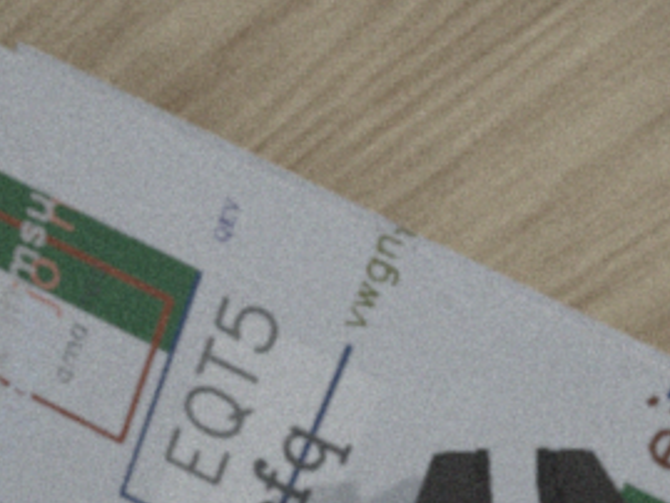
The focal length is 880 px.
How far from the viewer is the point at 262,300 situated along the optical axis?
143 mm

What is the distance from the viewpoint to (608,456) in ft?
0.42

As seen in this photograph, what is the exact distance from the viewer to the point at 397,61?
14.2 centimetres

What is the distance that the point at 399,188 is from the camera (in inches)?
5.69

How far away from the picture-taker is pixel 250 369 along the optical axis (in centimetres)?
14.6

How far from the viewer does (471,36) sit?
138 mm
